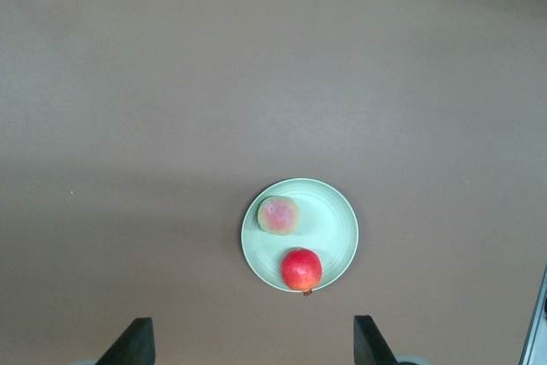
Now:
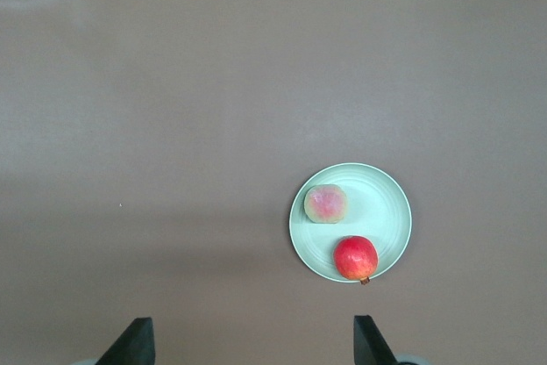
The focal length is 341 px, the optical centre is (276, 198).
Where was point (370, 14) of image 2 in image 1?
[343, 36]
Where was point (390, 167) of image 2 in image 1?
[344, 186]
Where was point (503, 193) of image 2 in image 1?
[444, 222]
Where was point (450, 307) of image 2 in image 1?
[383, 322]
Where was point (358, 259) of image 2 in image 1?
[302, 272]
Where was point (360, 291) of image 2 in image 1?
[302, 301]
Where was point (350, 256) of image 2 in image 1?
[295, 268]
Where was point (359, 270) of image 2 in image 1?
[302, 283]
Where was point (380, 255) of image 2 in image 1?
[325, 269]
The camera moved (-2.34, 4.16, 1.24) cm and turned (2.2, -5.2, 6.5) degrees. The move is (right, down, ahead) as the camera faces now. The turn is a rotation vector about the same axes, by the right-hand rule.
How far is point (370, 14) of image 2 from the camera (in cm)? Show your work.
Match in image 1: (343, 36)
Lens distortion: small
Without the rotation = (343, 36) rotated by (-2.2, 5.2, -6.5) degrees = (356, 41)
Shift in y = 41 − 14 = 27 px
Pixels from centre = 41 − 198 = -157 px
Depth = (focal length × move down − pixels from centre × move ahead) ÷ shift = (341 × 4.16 − (-157) × 1.24) ÷ 27 = (1418.56 − (-194.68)) ÷ 27 = 1613.24 ÷ 27 = 59.7 cm
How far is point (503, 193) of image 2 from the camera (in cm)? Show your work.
Match in image 1: (444, 222)
Lens distortion: small
Without the rotation = (444, 222) rotated by (-2.2, 5.2, -6.5) degrees = (487, 215)
Shift in y = 215 − 193 = 22 px
Pixels from centre = 215 − 198 = 17 px
Depth = (focal length × move down − pixels from centre × move ahead) ÷ shift = (341 × 4.16 − 17 × 1.24) ÷ 22 = (1418.56 − 21.08) ÷ 22 = 1397.48 ÷ 22 = 63.5 cm
